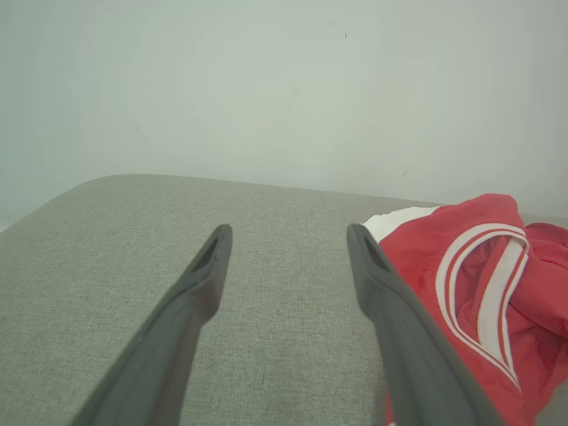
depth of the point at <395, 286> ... 7.6 centimeters
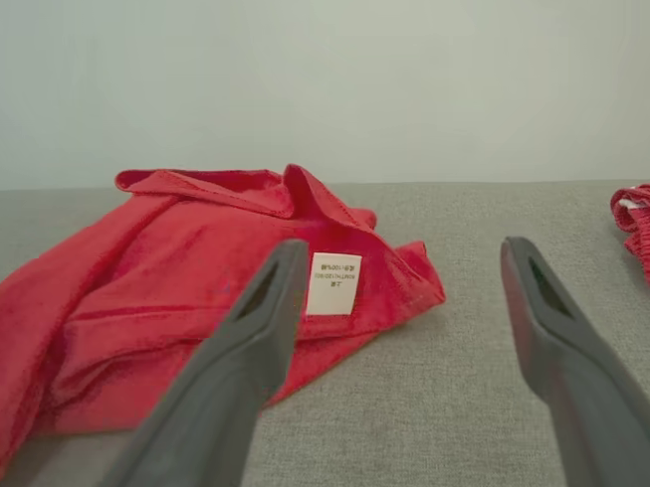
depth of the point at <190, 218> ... 27.8 centimeters
